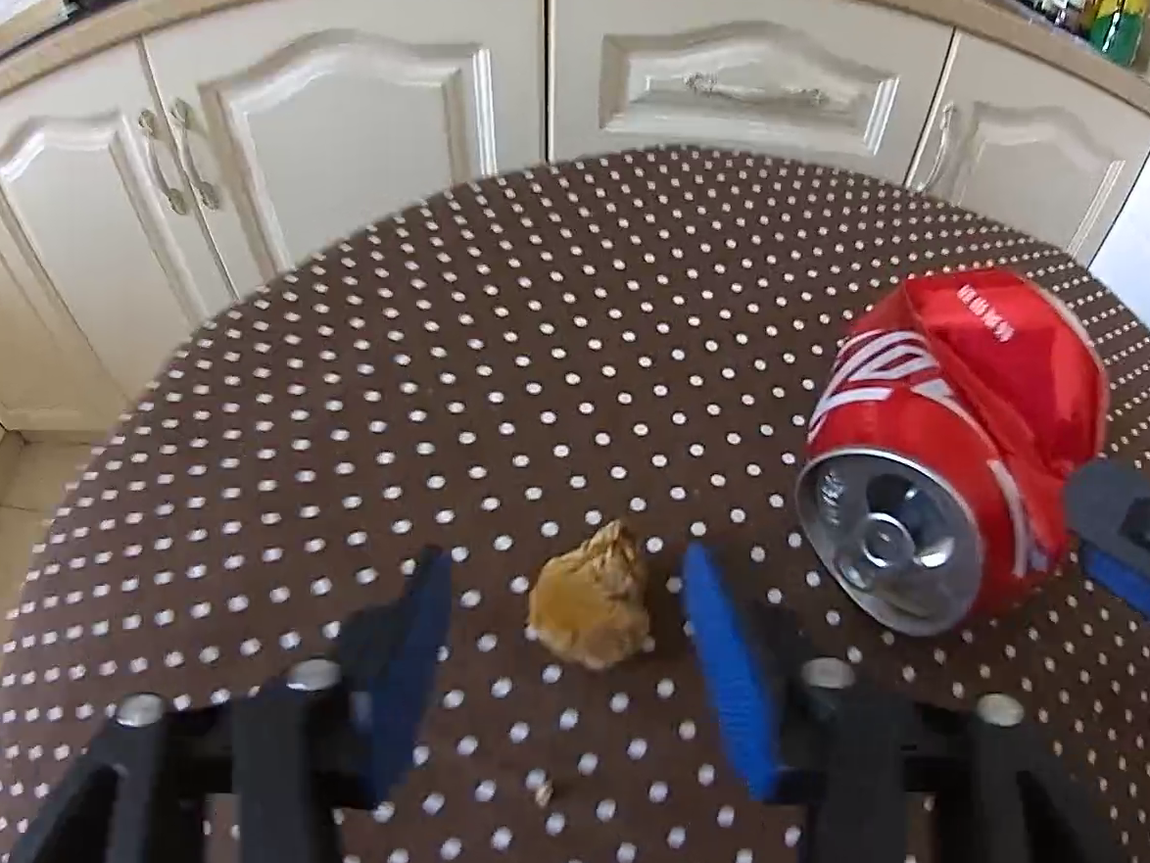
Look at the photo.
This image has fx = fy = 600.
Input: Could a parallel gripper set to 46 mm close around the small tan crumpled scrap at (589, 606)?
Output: yes
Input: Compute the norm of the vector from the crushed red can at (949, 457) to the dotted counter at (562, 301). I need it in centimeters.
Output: 13.7 cm
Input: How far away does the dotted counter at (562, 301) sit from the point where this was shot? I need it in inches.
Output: 8.1 in
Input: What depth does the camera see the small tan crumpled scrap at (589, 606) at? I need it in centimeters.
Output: 12.6 cm
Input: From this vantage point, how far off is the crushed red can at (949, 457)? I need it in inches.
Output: 4.1 in
